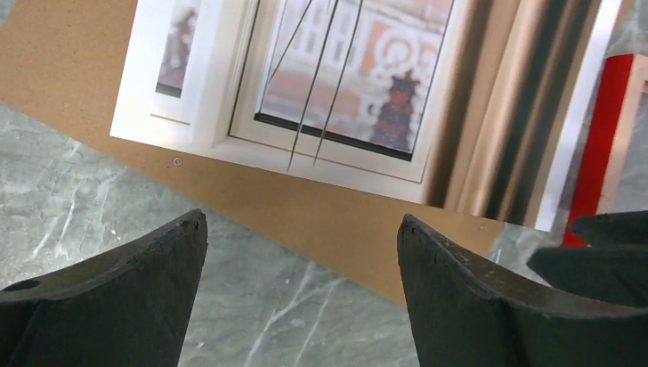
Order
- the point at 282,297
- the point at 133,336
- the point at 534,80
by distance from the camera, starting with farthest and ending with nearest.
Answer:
the point at 534,80 → the point at 282,297 → the point at 133,336

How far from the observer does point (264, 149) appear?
0.699 ft

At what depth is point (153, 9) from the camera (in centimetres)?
18.4

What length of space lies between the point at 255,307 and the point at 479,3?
0.234 meters

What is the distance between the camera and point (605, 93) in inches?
10.99

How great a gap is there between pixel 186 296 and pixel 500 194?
0.729 ft

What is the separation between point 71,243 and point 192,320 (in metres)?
0.077

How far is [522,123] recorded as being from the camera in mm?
264

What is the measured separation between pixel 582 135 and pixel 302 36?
0.742 feet

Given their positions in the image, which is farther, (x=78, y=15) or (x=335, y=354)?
(x=335, y=354)

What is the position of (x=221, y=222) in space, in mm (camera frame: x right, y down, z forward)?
(-58, 22, 217)

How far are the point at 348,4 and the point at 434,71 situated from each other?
68 millimetres

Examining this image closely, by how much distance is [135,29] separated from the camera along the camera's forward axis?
0.184 m

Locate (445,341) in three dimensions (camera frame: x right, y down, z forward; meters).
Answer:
(0.030, 0.038, 0.094)

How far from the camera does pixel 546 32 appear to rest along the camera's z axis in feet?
0.846

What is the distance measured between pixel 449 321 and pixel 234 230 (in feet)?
0.498

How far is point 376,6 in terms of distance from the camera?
0.716ft

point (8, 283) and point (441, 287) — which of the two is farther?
point (8, 283)

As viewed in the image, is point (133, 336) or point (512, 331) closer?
point (512, 331)

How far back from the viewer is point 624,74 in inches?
10.62

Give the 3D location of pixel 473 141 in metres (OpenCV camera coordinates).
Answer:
(0.099, -0.028, 0.254)

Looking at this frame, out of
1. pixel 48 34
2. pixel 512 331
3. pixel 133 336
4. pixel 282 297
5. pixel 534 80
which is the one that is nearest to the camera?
pixel 512 331

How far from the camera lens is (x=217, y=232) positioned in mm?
218
